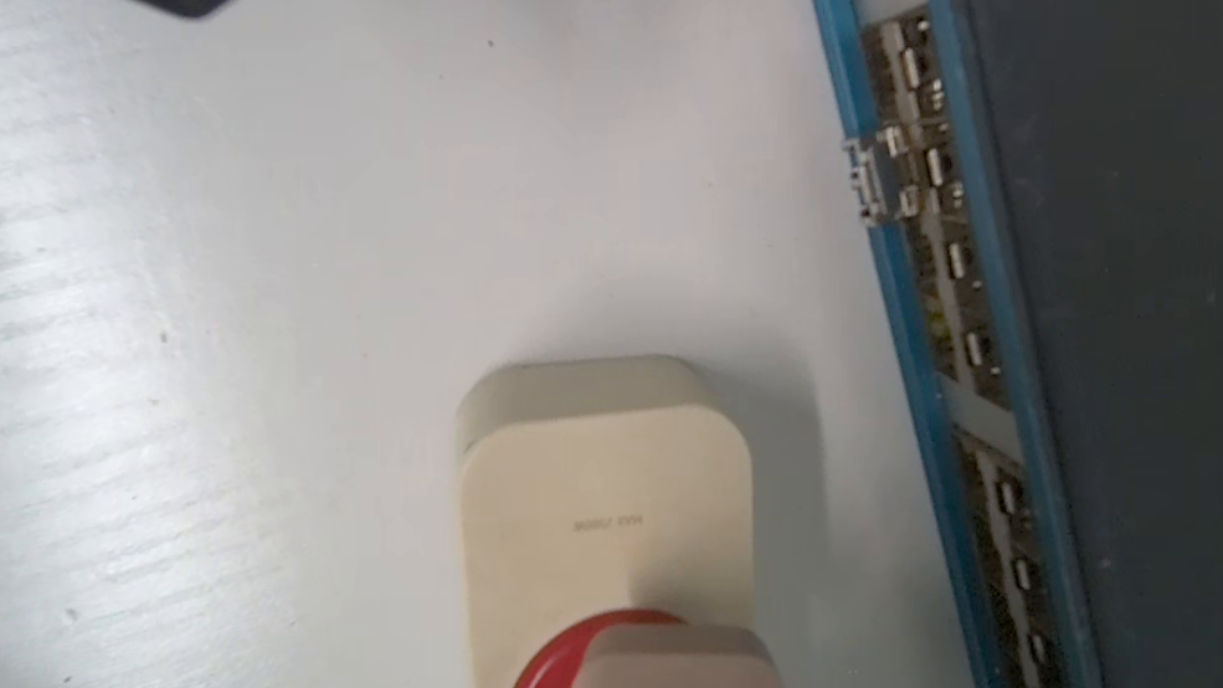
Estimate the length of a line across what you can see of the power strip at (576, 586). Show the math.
True size ≈ 4.4 cm
Edge pixels: (465, 595), (753, 572)
Size in the image = √((753 - 465)² + (595 - 572)²) = 289 px
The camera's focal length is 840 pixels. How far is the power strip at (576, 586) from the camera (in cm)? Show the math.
Depth = focal length · true size / size in the image = 840 · 4.4 / 289 = 12.8 cm
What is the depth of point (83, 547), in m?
0.143
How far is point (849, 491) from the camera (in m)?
0.164
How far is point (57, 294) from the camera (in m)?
0.135
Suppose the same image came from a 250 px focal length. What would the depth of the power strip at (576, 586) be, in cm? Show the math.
Depth = focal length · true size / size in the image = 250 · 4.4 / 289 = 3.8 cm
